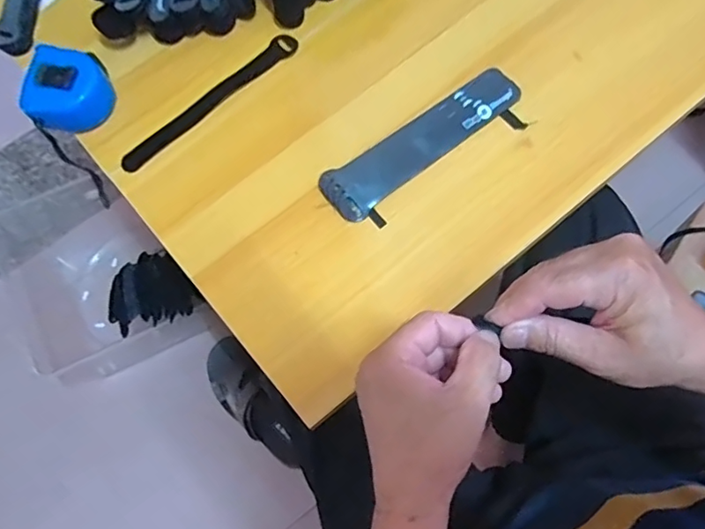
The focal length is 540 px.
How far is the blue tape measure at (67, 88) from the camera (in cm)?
48.5
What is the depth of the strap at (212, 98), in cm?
49.8
